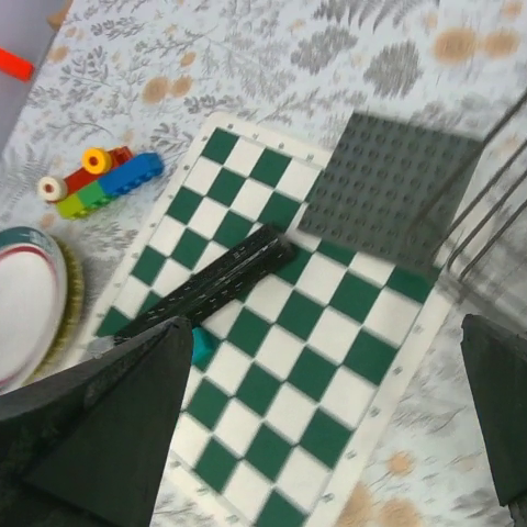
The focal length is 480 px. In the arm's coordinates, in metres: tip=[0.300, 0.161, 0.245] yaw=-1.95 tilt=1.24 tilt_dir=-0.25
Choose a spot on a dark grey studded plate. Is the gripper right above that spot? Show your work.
Dark grey studded plate: at (396, 158)
Going straight down, the gripper lands at: (439, 390)
Offset right in the image ~ -0.019 m
Offset up in the image ~ 0.198 m
Image right, in the arm's axes = (cos(yaw), sin(yaw)) = (cos(-1.95), sin(-1.95)) = (-0.370, -0.929)
Image up, in the arm's axes = (-sin(yaw), cos(yaw)) = (0.929, -0.370)
Move = offset right * image right + offset up * image up = -0.019 * (-0.370, -0.929) + 0.198 * (0.929, -0.370) = (0.191, -0.056) m
New position = tip + move = (0.300, 0.161) + (0.191, -0.056) = (0.491, 0.105) m
Distance to move = sqrt(0.191**2 + (-0.056)**2) = 0.199 m
Lined up (within 0.02 m)? 0.199 >= 0.02, so no
